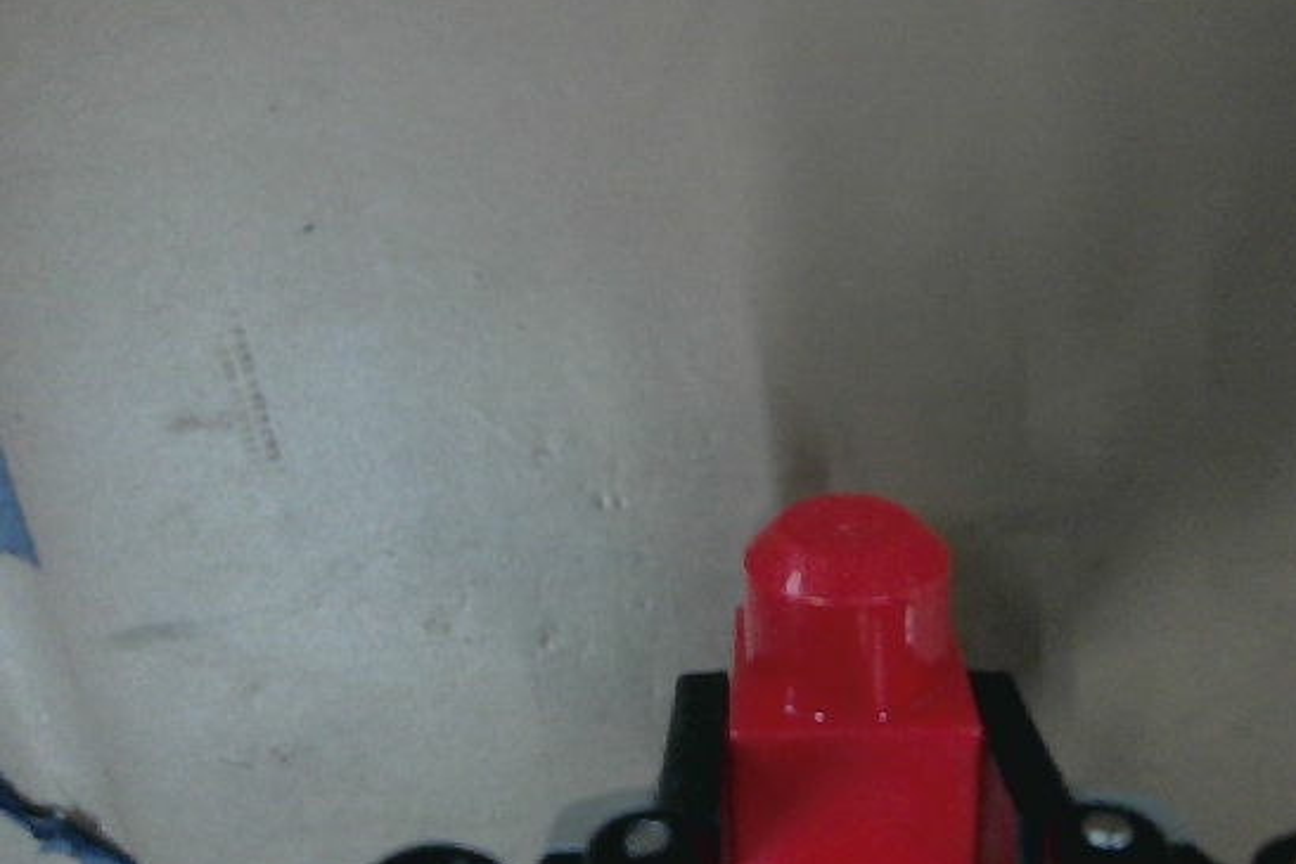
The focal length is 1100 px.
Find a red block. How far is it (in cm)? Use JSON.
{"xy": [856, 723], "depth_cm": 13.6}
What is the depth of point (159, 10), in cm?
14.2
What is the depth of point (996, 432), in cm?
16.0
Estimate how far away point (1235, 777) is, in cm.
17.8
